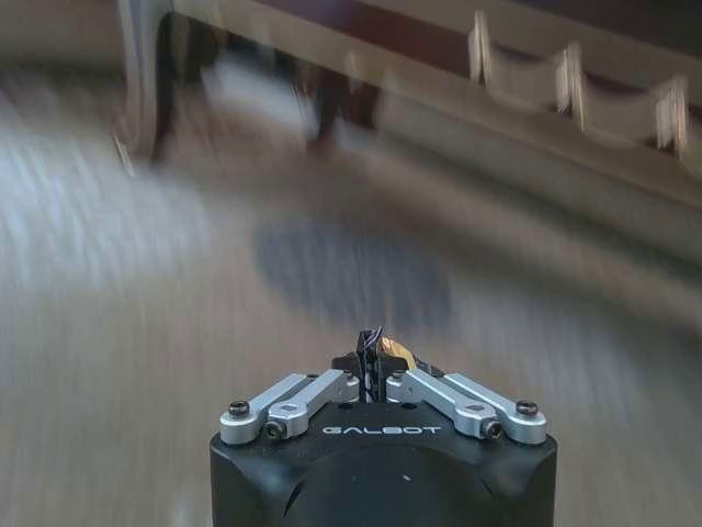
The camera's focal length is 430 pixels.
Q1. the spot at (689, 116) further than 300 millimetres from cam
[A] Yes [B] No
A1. A

